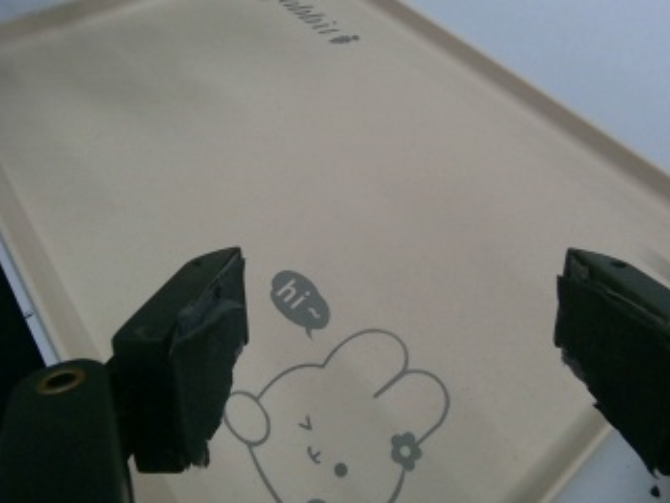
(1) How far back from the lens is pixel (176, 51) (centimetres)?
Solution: about 29.5 centimetres
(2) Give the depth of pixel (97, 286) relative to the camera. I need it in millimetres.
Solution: about 201 millimetres
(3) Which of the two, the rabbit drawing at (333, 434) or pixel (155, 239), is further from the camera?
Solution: pixel (155, 239)
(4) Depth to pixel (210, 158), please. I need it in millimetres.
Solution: about 243 millimetres
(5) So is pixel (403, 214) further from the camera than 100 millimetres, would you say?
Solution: yes
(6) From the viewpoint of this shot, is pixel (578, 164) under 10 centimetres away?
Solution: no
